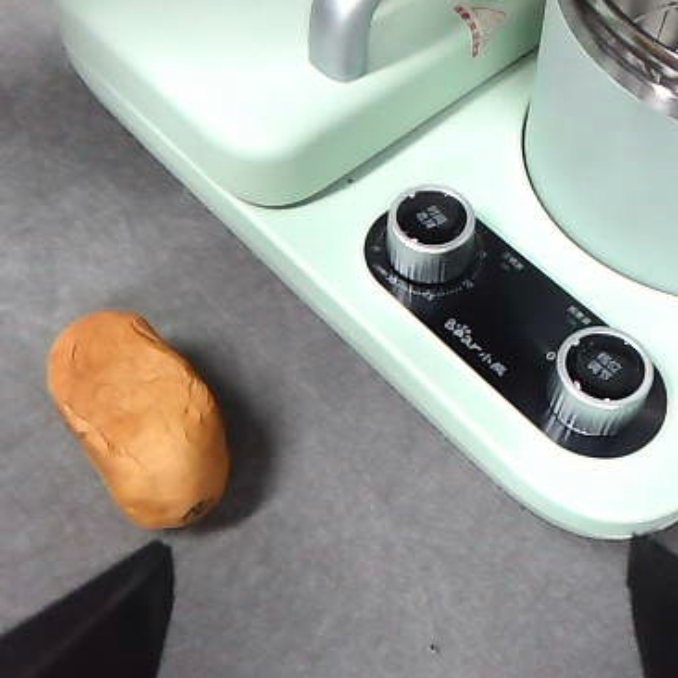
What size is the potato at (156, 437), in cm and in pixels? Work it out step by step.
Real size ≈ 9.1 cm
Opposite edges: (82, 316), (204, 513)
Size in the image = √((204 - 82)² + (513 - 316)²) = 232 px
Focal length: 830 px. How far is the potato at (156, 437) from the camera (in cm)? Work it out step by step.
Distance from the camera = focal length × real size / size in the image = 830 × 9.1 / 232 = 32.6 cm
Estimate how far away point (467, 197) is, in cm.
34.4
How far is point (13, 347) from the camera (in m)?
0.369
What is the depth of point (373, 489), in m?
0.338
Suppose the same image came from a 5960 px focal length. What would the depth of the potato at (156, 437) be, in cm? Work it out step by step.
Distance from the camera = focal length × real size / size in the image = 5960 × 9.1 / 232 = 233.8 cm
